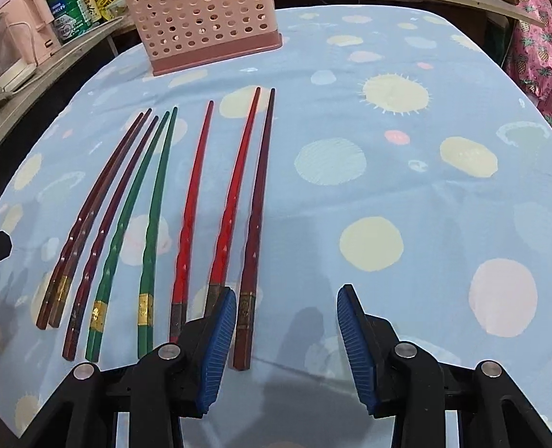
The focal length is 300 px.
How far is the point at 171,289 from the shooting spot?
16.3 centimetres

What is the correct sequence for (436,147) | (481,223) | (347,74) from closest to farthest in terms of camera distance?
1. (481,223)
2. (436,147)
3. (347,74)

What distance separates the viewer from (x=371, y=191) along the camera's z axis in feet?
0.581

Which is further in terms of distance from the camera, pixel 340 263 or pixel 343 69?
pixel 343 69

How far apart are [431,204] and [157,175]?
20.0 centimetres

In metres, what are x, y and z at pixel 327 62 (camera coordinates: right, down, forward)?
(0.055, -0.175, 0.284)

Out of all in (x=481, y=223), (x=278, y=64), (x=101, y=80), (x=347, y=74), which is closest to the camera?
(x=481, y=223)

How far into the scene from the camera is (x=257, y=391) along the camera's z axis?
123 millimetres

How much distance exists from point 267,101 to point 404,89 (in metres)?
0.128

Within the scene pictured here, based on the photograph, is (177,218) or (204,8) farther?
(204,8)

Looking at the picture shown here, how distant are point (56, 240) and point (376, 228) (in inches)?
9.97

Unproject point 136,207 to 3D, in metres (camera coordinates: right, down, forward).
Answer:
(-0.105, -0.012, 0.206)

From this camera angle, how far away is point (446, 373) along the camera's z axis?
0.068 m

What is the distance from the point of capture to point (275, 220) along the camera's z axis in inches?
7.01

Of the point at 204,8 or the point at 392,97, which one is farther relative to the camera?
the point at 204,8

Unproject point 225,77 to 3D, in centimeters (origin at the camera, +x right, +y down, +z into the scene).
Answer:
(-5.8, -16.2, 29.7)

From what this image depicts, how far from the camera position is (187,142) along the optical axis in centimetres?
23.9

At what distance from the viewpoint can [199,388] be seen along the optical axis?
0.069m

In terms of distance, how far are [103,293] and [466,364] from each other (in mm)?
212

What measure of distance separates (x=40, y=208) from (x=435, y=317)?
1.145ft

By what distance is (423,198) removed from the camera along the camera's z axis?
6.56 inches

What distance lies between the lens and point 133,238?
0.622 ft

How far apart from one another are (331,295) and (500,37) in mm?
907
